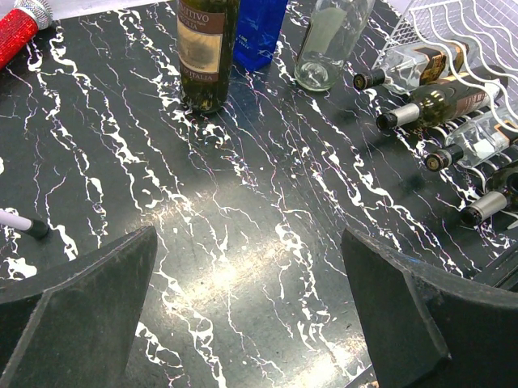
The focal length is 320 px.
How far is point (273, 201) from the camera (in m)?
0.449
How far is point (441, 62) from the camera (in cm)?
55.0
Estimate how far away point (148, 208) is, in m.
0.412
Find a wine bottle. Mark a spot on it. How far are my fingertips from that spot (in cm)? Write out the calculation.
Where the fingertips would meet: at (249, 235), depth ≈ 14.9 cm
Wine bottle: at (481, 137), depth ≈ 48.1 cm
Forward = object depth − fingertip depth = 48.1 − 14.9 = 33.2 cm
Right of the fingertips ≈ 35.2 cm
Down from the fingertips ≈ -10.9 cm
Straight-line distance = √(forward² + right² + down²) = √(33.2² + 35.2² + (-10.9)²) = 49.6 cm
